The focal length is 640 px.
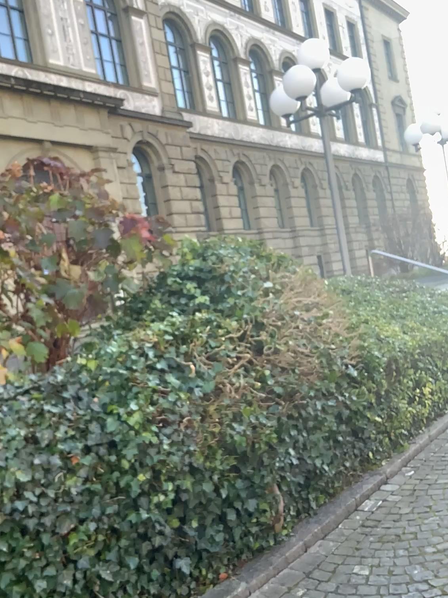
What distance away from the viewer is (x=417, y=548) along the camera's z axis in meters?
3.55

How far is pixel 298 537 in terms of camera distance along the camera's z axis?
386 centimetres

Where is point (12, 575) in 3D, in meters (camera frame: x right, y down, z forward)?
(-0.82, 1.07, 2.43)

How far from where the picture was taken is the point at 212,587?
3254 millimetres

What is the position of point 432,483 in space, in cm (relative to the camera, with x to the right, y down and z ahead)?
(147, 130, 450)

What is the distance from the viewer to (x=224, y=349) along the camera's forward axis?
3757 mm

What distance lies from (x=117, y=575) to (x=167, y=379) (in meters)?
1.02

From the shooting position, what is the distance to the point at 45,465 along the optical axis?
270 centimetres

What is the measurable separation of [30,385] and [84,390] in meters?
0.26

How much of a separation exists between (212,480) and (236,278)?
1518 mm

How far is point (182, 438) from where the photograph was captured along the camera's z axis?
3293 mm

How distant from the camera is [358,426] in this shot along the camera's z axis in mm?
4872

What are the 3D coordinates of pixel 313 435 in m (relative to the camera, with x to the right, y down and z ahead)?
(0.59, 0.91, 4.23)

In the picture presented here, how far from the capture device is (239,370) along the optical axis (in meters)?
3.89

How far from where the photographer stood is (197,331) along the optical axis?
3.70 m

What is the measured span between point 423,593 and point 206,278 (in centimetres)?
241
